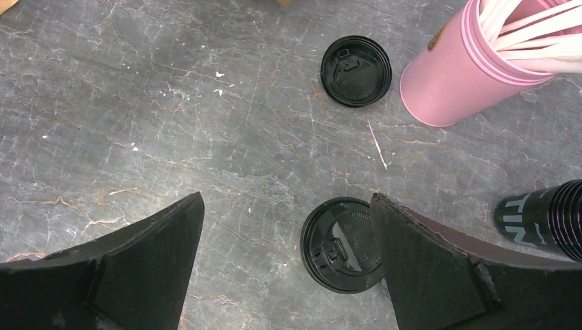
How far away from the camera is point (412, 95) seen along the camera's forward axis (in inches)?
15.34

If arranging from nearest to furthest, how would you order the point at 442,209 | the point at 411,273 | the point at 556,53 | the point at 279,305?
1. the point at 411,273
2. the point at 556,53
3. the point at 279,305
4. the point at 442,209

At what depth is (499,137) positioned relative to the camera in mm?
416

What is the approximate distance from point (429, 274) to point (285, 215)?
0.291m

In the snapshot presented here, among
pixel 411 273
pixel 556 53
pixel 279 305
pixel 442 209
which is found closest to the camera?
pixel 411 273

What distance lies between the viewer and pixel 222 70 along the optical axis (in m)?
0.397

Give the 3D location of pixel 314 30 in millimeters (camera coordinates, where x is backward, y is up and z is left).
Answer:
(-418, 191, -35)

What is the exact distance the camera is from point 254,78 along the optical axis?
1.308 ft

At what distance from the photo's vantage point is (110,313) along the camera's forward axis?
0.238 ft

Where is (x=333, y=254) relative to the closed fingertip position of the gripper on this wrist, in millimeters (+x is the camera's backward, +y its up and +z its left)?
(-122, -64, -42)

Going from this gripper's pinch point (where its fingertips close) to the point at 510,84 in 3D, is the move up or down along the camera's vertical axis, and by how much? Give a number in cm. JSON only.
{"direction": "up", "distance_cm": 9.4}

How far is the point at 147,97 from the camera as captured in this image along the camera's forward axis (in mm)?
383

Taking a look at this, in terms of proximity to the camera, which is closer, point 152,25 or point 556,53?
point 556,53

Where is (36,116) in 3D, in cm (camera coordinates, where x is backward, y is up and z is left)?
(-36.7, 6.2, 31.6)

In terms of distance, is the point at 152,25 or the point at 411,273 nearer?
the point at 411,273

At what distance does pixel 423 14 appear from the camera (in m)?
0.437

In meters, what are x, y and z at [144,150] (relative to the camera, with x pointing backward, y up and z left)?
(-0.372, 0.020, 0.183)

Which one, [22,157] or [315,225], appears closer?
[315,225]

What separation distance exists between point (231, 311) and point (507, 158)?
1.382 ft

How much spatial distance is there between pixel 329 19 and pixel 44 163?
0.417 metres

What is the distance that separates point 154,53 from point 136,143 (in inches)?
4.84

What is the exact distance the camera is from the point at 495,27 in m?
0.282

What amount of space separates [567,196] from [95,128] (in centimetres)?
53.3

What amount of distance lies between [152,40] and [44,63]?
0.137m

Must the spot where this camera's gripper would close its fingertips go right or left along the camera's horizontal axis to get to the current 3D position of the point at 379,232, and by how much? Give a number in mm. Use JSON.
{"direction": "right", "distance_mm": 43}

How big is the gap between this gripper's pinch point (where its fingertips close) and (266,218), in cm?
22.8

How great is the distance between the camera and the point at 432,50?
0.334 metres
